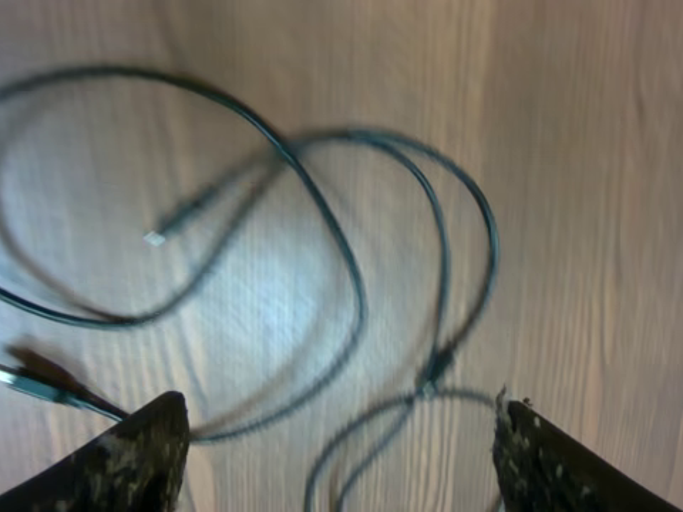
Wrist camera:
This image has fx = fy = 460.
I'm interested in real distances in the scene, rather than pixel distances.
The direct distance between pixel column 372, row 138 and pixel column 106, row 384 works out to 19.3 cm.
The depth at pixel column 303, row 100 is 24.0 cm.
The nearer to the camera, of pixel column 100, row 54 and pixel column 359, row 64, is pixel column 100, row 54.
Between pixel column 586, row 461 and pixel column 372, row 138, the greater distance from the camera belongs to pixel column 372, row 138.
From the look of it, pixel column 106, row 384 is 24.4 cm from the camera.
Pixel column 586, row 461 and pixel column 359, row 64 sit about 22.2 cm from each other.
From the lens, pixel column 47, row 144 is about 21.3 cm away.
